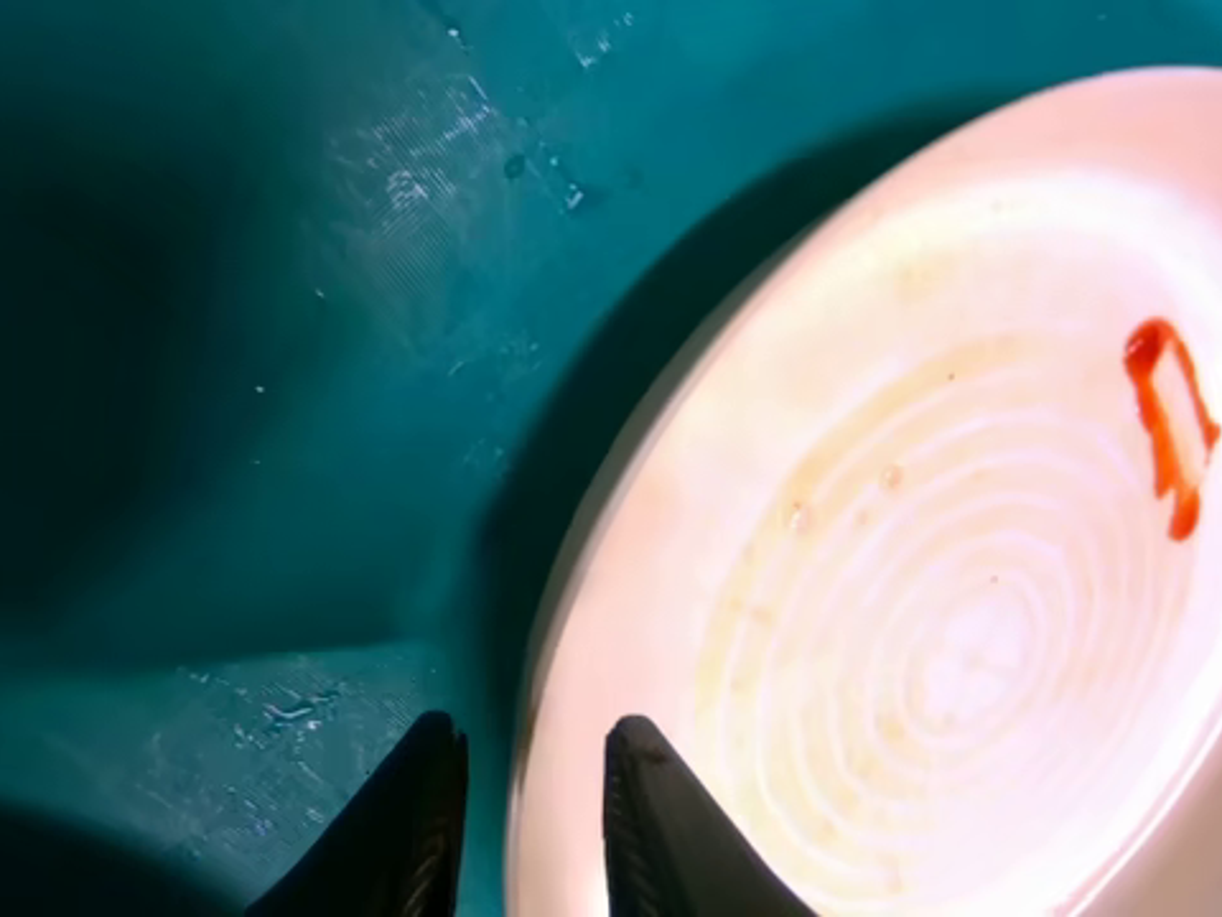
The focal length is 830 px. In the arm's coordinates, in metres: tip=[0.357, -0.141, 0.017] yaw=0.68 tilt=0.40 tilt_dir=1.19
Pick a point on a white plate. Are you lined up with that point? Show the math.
White plate: at (981, 671)
Going straight down, the gripper lands at: (478, 670)
Error right in the picture ≈ 0.091 m
Error up in the picture ≈ -0.016 m
Picture right, in the arm's axes = (cos(yaw), sin(yaw)) = (cos(0.68), sin(0.68)) = (0.778, 0.629)
Picture up, in the arm's axes = (-sin(yaw), cos(yaw)) = (-0.629, 0.778)
Move = error right × picture right + error up × picture up = 0.091 × (0.778, 0.629) + (-0.016) × (-0.629, 0.778) = (0.081, 0.045) m
New position = tip + move = (0.357, -0.141) + (0.081, 0.045) = (0.438, -0.096) m
Length of the move = √(0.081² + 0.045²) = 0.093 m
Lined up (within 0.02 m)? 0.093 ≥ 0.02, so no
